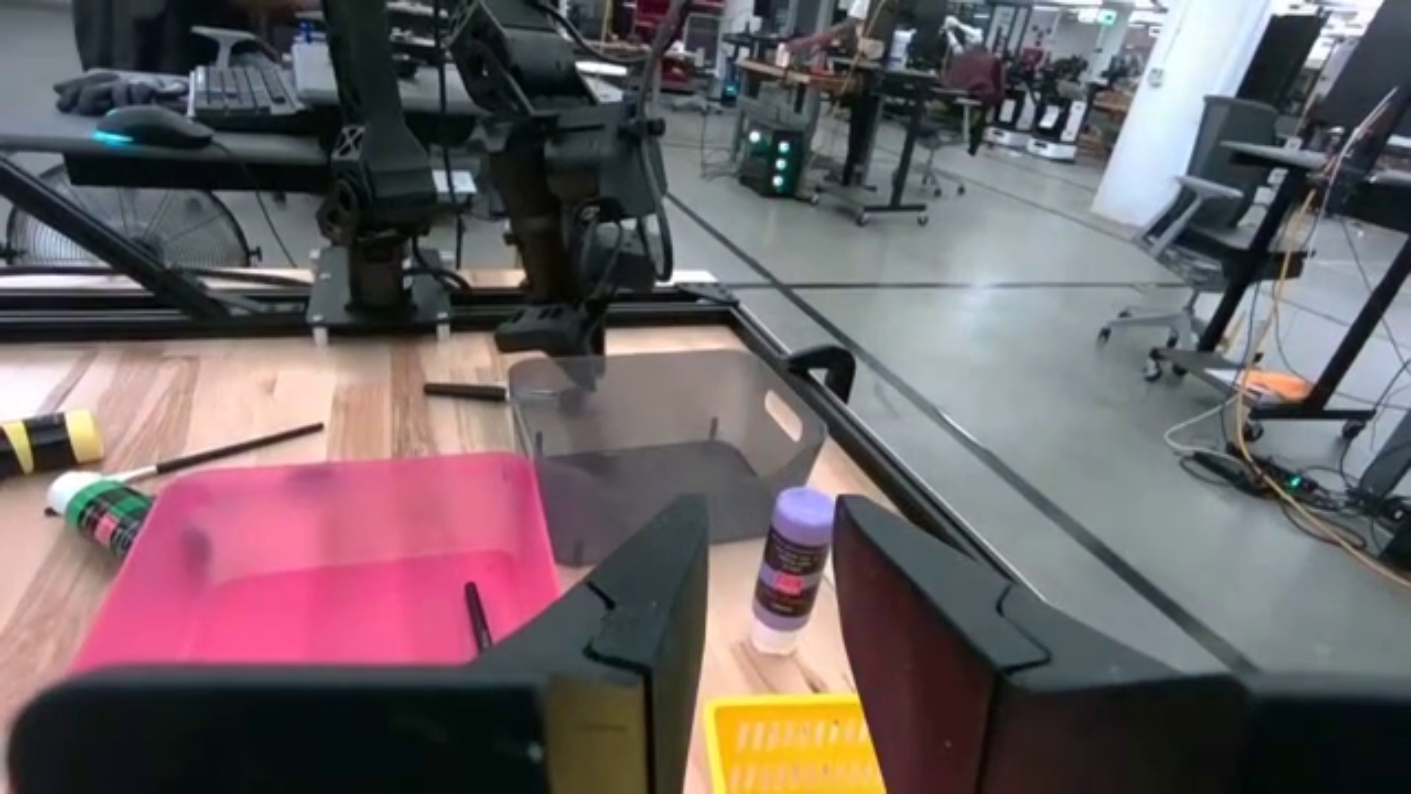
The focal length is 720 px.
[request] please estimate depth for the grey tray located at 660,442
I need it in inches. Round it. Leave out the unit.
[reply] 23
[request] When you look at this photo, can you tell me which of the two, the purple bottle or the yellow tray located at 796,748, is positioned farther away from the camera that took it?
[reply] purple bottle
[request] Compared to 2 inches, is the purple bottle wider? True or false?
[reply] false
